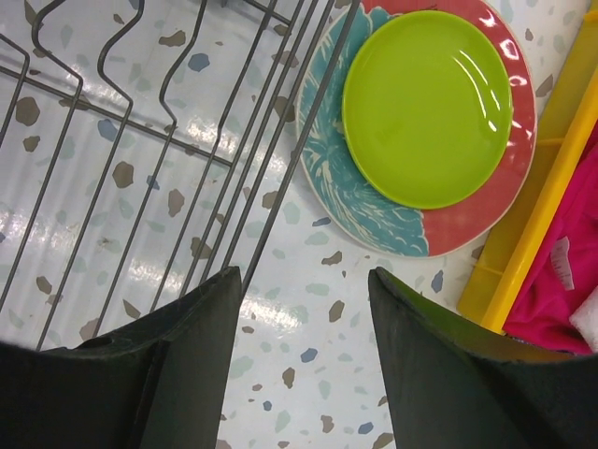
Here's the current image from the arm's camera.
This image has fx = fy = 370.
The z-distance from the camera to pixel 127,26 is 25 centimetres.
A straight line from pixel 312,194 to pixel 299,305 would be 10 centimetres long.
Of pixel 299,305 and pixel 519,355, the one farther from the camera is pixel 299,305.
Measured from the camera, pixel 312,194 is 30 centimetres away.
